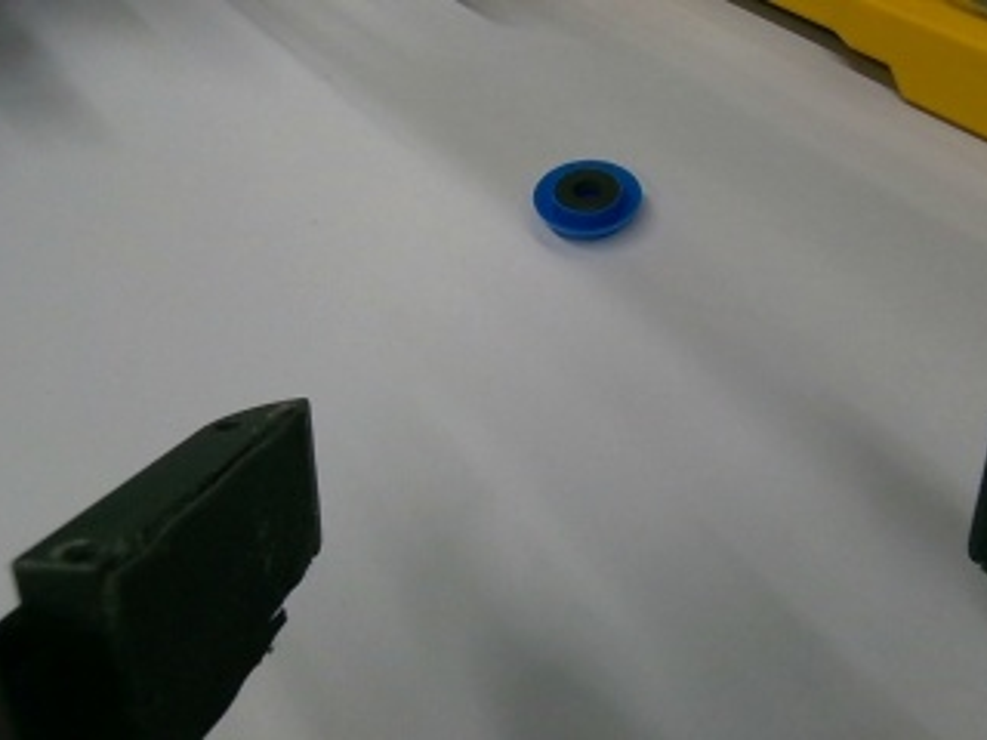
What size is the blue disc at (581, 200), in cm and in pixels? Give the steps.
Actual size ≈ 2.8 cm
Edge pixels: (535, 200), (640, 200)
Size in pixels = 640 - 535 = 105 px
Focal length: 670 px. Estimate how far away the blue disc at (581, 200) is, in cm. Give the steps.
Distance from the camera = focal length * actual size / size in pixels = 670 * 2.8 / 105 = 17.9 cm
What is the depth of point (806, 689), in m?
0.115
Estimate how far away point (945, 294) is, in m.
0.165
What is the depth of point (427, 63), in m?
0.235
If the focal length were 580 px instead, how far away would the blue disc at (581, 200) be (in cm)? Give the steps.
Distance from the camera = focal length * actual size / size in pixels = 580 * 2.8 / 105 = 15.5 cm
